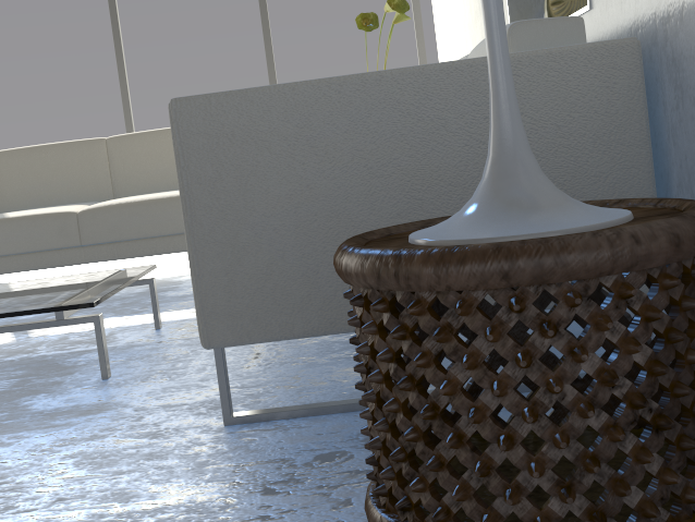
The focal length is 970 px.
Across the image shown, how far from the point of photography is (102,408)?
199 cm

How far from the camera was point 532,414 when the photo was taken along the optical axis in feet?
3.25

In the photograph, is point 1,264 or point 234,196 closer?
point 234,196

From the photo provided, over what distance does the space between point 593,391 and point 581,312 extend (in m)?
0.08

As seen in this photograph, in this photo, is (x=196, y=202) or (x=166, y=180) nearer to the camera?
(x=196, y=202)

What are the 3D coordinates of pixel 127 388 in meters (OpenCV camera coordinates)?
(-0.49, 0.28, 2.14)

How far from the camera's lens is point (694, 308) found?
1.05m

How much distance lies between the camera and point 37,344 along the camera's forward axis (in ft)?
9.43

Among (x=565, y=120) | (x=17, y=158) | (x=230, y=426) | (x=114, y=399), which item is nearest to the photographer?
(x=565, y=120)

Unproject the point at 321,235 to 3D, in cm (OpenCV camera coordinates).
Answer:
(-4, -4, 165)

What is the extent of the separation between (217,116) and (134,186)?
271 centimetres

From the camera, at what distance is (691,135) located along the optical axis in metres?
1.53

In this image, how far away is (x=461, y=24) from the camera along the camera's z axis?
158 inches

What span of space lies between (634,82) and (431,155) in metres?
0.36

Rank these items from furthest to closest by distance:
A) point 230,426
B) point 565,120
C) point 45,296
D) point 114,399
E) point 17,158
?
point 17,158 → point 45,296 → point 114,399 → point 230,426 → point 565,120

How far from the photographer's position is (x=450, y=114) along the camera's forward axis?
163 centimetres

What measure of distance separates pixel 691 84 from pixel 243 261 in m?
0.77

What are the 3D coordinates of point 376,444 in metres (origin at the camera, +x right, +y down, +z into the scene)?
(0.03, 0.21, 1.15)

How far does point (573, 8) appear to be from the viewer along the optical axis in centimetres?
258

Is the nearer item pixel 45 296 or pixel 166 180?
pixel 45 296

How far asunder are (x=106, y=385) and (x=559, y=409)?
3.85 ft

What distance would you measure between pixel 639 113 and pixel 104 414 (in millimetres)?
1164

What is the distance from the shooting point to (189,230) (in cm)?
165
